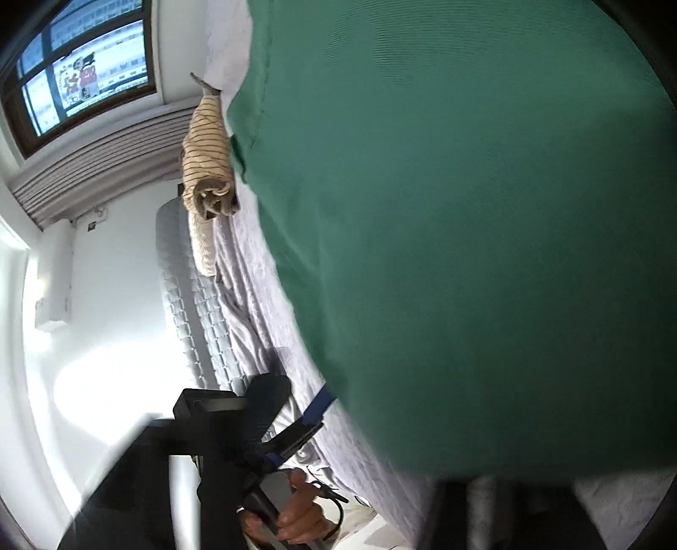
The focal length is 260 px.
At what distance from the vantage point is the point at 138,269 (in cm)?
142.3

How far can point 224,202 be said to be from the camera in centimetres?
68.9

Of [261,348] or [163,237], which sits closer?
[261,348]

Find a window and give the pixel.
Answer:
(81, 72)

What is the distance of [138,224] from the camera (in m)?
1.516

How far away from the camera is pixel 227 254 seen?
0.842m

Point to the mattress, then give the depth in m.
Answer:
[191,305], 1.197 m

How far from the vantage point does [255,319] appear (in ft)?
2.567

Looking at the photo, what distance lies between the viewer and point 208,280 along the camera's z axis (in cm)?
124.0

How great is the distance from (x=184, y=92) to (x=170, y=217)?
0.889 meters

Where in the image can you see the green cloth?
(466, 233)

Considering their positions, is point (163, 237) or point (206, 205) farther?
point (163, 237)

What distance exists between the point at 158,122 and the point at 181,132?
209mm

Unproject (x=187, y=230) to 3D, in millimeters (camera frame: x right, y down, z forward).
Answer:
(-833, -335, 1315)

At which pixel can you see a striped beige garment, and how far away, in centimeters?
(210, 169), 59.3 centimeters

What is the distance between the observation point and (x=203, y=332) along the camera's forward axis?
1.156 meters

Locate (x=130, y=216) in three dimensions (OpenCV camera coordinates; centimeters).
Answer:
(-155.7, -55.5, 150.9)

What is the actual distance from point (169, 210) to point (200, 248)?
2.442 ft

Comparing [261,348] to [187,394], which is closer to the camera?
[187,394]

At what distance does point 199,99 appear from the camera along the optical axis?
123.3cm

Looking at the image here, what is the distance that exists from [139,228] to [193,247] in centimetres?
98.5
